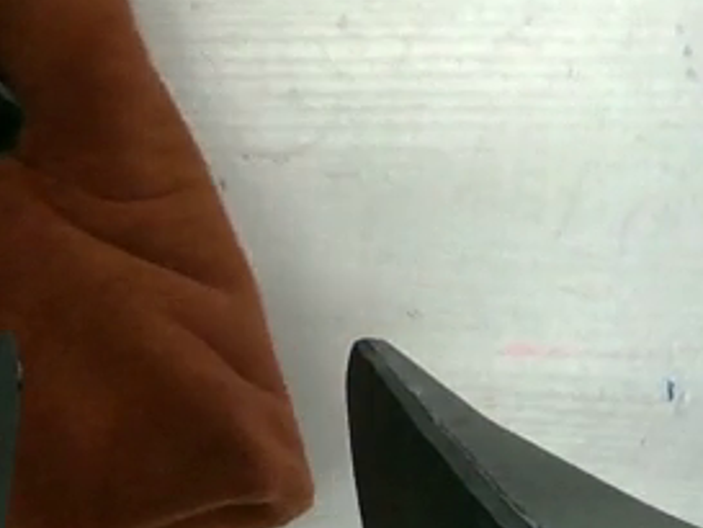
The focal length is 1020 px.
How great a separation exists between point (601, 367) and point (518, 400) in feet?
0.067

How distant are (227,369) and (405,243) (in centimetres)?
6.2

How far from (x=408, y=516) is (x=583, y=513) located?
0.029 m

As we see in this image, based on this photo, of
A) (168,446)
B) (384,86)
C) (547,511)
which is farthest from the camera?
(384,86)

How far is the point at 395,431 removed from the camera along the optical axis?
12.0 centimetres

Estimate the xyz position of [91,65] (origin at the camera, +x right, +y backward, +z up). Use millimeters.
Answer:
(-54, -206, 42)

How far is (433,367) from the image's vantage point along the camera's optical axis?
245 millimetres

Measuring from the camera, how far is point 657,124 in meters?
0.244

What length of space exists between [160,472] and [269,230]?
72 millimetres

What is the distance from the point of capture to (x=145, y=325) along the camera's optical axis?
0.196m

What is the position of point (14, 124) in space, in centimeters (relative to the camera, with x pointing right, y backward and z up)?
(-7.2, -20.8, 3.0)

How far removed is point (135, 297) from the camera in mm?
199

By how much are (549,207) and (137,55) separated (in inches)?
3.97

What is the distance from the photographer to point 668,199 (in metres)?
0.245

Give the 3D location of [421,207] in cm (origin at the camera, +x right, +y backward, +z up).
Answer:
(1.5, -24.2, 1.3)

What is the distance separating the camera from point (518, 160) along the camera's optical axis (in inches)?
9.56

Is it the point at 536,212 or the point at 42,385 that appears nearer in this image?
the point at 42,385

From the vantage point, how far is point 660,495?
0.819 ft

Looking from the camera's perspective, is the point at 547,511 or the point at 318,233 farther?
the point at 318,233

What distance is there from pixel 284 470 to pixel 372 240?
0.222 feet

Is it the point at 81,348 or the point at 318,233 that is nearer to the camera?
the point at 81,348

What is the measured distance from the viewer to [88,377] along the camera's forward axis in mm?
195

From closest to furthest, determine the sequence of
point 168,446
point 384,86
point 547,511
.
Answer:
point 547,511
point 168,446
point 384,86
